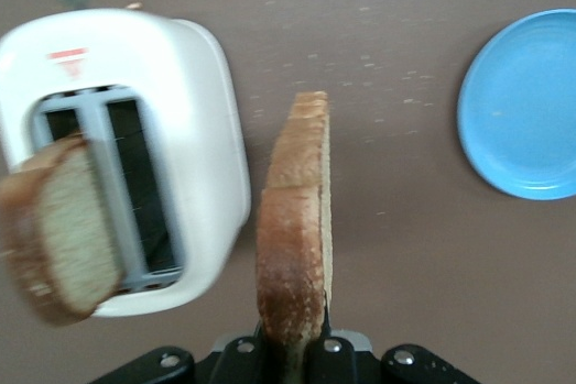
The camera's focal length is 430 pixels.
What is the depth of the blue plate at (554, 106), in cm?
45.1
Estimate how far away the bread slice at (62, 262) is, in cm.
25.3
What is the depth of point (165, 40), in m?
0.283
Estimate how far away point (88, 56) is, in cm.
27.1
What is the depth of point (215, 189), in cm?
31.7
